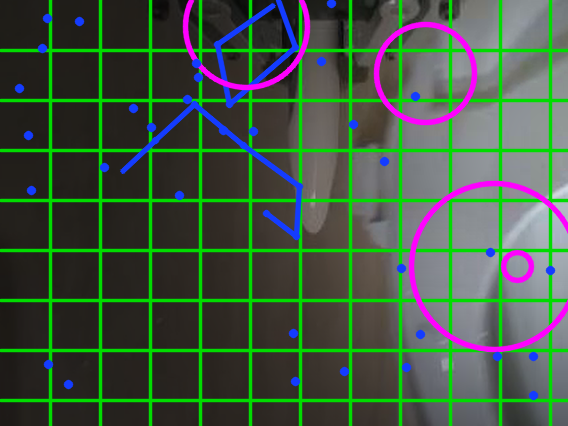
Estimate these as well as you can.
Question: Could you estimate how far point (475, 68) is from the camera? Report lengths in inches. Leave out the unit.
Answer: 14

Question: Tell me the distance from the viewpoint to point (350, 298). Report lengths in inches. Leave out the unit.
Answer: 29

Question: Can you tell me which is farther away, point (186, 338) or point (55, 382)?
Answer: point (186, 338)

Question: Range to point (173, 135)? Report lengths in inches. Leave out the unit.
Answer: 22

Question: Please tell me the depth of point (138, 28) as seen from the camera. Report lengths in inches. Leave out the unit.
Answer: 20

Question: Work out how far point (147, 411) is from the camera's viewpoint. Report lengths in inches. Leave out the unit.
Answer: 22

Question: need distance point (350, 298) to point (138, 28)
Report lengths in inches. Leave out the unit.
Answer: 18

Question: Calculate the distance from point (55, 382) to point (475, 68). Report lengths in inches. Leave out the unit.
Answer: 20

